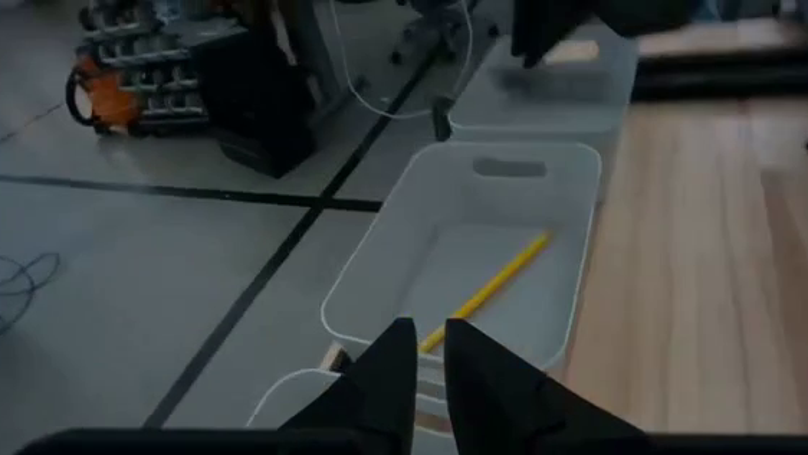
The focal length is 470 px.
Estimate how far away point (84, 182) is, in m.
2.760
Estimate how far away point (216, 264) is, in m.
1.860
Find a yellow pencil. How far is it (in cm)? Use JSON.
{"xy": [541, 242], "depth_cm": 36.9}
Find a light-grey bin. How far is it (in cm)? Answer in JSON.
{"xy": [559, 101], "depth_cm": 52.0}
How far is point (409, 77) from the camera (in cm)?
268.0
